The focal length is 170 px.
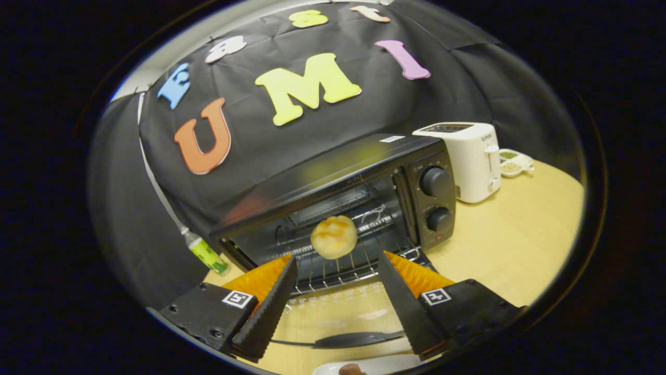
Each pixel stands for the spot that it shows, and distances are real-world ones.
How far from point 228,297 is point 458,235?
12.40 inches

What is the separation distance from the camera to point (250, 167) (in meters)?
0.534

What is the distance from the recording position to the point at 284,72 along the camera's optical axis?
474 mm

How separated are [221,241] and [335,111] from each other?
544 mm

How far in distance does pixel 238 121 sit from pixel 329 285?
2.135 ft

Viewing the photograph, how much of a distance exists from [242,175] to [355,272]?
0.531 meters

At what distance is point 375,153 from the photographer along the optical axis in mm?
192

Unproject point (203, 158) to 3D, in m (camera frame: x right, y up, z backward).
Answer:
(-0.545, 0.148, -0.498)

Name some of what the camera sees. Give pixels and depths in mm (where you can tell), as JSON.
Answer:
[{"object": "small white dish", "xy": [512, 162]}, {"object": "green label", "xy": [205, 252], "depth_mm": 326}, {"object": "door handle", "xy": [338, 341]}, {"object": "wire rack", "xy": [343, 271]}, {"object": "white pop-up toaster", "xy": [468, 156], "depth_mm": 211}, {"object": "black toaster oven", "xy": [359, 187]}]

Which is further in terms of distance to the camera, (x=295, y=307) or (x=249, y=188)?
(x=249, y=188)

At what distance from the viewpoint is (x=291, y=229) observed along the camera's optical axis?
365 millimetres

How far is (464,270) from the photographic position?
0.158 meters

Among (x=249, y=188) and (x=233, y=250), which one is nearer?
(x=233, y=250)

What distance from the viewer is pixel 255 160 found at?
53.1 centimetres

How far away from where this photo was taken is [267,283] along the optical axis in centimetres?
8.6

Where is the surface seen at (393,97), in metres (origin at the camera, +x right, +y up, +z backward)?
(0.211, 0.407, -0.514)

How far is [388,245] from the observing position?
0.780 feet

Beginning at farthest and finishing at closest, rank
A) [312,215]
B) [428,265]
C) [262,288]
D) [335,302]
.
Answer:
1. [312,215]
2. [335,302]
3. [428,265]
4. [262,288]
